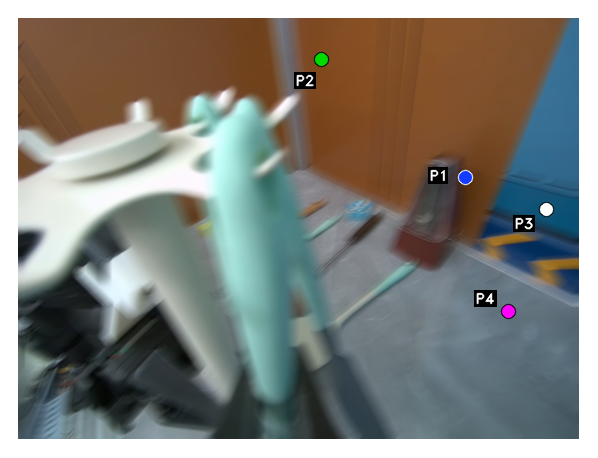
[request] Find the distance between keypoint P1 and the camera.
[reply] Estimated at 520 millimetres.
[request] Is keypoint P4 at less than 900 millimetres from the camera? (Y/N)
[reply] Y.
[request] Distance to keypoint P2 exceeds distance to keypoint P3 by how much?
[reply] Around 218 millimetres, I think.
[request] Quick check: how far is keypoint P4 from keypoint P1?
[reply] My estimate is 245 millimetres.
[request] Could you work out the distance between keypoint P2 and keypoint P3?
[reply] About 590 millimetres apart.
